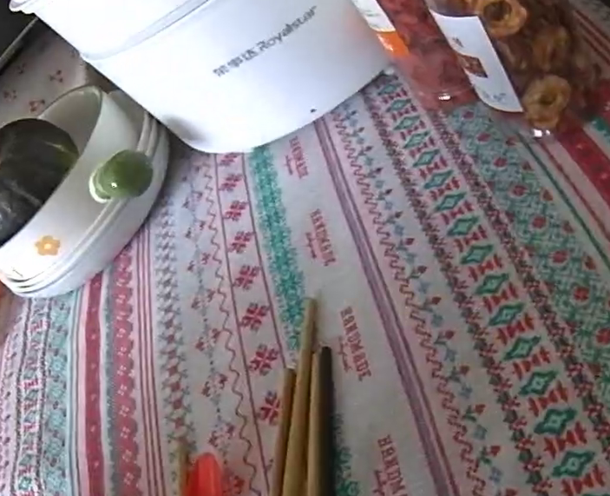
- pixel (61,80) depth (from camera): 64.9 cm
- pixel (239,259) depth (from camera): 37.6 cm
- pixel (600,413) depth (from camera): 21.1 cm
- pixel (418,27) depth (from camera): 30.7 cm
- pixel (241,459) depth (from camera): 29.3 cm
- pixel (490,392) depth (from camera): 24.2 cm
